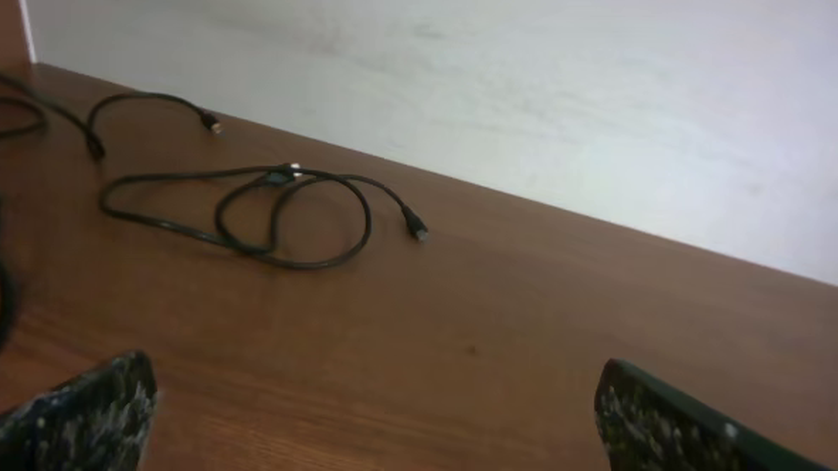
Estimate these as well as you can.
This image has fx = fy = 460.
Operator: how far do the fingers have to go forward to get to the small plug near column 417, row 227
(in m) Format: JSON
Robot: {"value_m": 0.358}
Operator: what's the side-to-side gap from the fingers to the small plug near column 417, row 227
(in m) Format: JSON Use signs: + is right.
Robot: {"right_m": 0.033}
